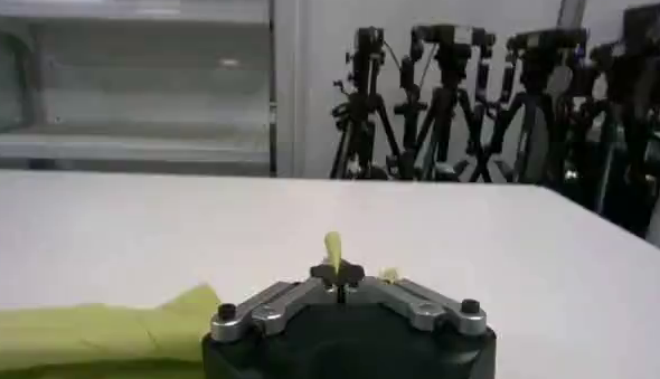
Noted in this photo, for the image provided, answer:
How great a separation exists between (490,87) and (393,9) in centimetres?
49.0

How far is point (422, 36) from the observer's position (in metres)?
1.066

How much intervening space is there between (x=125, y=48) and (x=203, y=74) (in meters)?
0.278

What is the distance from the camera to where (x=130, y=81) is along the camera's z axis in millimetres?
1329

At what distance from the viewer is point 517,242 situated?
14.90 inches

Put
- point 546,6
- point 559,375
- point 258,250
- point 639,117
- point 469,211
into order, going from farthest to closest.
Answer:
1. point 546,6
2. point 639,117
3. point 469,211
4. point 258,250
5. point 559,375

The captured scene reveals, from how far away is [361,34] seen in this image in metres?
0.981

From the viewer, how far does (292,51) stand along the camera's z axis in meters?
1.462

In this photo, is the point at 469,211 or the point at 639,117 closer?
the point at 469,211

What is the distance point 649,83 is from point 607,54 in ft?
0.531

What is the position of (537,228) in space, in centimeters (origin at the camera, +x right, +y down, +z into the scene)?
(23.3, 4.4, 41.4)

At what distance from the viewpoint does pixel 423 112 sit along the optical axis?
1162mm

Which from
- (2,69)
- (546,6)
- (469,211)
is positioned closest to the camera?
(469,211)

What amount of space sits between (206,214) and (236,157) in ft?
1.932

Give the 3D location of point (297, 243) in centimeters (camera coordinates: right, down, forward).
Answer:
(-3.2, 5.3, 36.4)

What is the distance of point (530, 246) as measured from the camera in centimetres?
37.1

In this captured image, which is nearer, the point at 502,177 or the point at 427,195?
the point at 427,195

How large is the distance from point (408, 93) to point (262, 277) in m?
0.924

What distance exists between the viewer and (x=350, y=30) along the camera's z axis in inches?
58.37

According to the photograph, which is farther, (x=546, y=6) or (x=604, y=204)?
(x=546, y=6)

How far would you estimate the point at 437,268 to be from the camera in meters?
0.324

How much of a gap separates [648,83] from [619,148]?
19.3 centimetres

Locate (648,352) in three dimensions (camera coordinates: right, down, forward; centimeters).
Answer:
(20.1, 10.3, 23.2)
